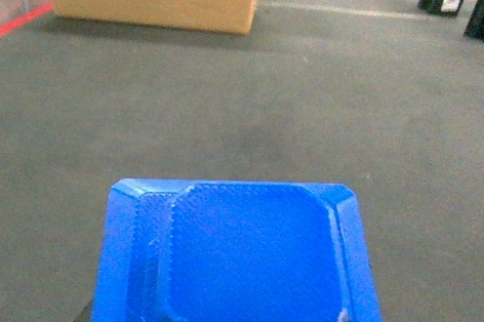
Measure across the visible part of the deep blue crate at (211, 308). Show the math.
Real size ≈ 4.3 cm
Opposite edges: (93, 308), (377, 308)
Size in pixels = 377 − 93 = 284 px
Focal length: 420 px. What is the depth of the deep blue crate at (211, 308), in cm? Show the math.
Distance = focal length × real size / size in pixels = 420 × 4.3 / 284 = 6.4 cm
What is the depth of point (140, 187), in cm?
7.1
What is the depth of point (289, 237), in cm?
6.6
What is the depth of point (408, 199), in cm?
44.0
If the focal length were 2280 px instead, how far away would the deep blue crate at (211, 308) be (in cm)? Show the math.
Distance = focal length × real size / size in pixels = 2280 × 4.3 / 284 = 34.5 cm
